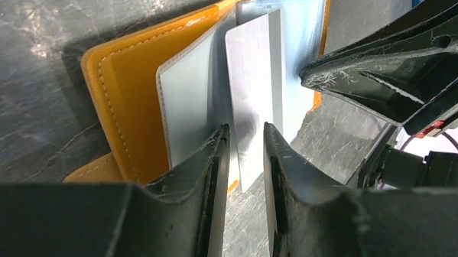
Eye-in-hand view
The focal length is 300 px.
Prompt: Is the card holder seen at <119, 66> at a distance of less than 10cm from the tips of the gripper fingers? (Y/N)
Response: Y

